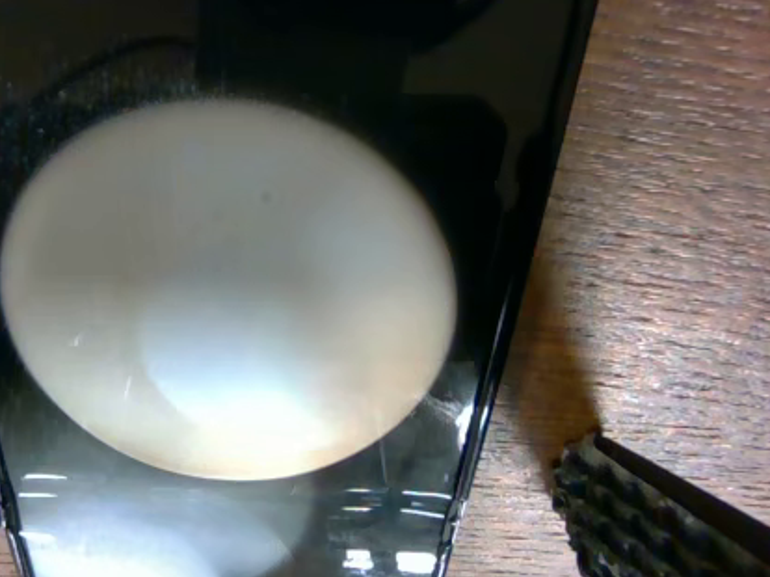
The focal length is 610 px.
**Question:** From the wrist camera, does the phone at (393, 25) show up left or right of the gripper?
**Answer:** right

